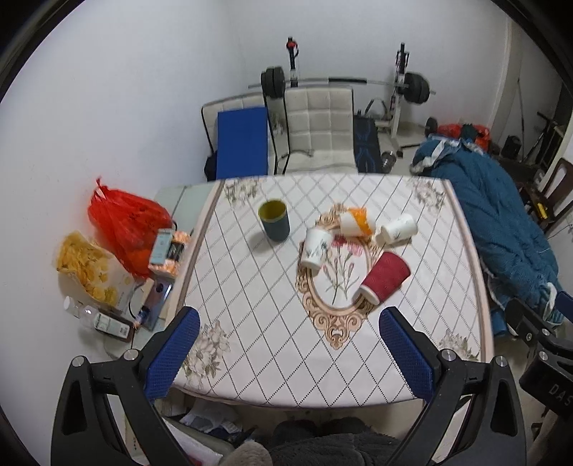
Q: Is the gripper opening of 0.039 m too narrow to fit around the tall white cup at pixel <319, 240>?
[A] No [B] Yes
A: [B]
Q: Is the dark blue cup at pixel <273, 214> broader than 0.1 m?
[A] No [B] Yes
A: [A]
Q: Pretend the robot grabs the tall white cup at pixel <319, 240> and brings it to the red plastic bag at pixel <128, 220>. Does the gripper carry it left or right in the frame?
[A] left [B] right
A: [A]
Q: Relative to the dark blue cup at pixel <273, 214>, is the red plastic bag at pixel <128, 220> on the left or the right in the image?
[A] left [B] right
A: [A]
